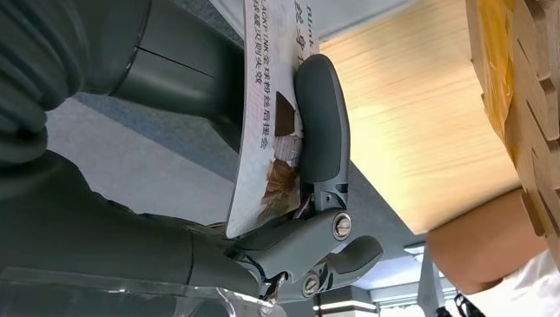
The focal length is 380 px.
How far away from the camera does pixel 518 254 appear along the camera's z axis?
446 millimetres

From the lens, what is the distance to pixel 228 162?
211.3cm

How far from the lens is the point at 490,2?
0.435 feet

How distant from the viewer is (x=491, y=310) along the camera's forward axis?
486 mm

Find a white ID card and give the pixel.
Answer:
[272, 74]

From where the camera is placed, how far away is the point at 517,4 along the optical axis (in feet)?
0.360

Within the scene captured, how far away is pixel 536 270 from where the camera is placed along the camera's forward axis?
44.0 cm

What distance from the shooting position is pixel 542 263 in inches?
17.21

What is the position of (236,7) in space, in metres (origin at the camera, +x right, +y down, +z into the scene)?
(-0.018, -0.065, 0.161)

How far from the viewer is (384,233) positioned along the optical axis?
11.131ft
